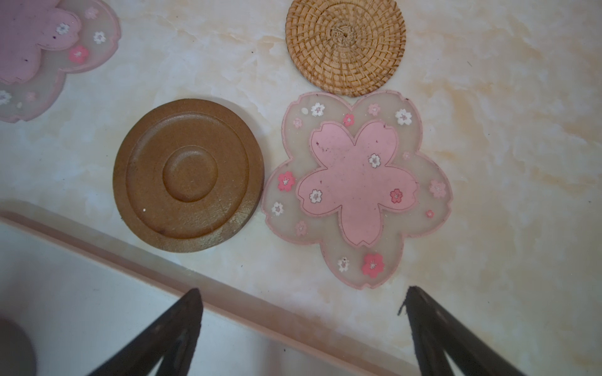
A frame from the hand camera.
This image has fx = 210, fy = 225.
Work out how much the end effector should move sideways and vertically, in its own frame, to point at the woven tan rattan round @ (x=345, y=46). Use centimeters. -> right by 3.7 and up by 10.5
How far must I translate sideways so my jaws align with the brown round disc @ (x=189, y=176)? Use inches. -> left by 3.5
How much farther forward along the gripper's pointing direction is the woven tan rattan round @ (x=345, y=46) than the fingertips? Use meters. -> 0.156
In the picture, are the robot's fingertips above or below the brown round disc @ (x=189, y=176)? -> below
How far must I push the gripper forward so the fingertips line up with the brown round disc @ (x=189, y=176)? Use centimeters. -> 8.5
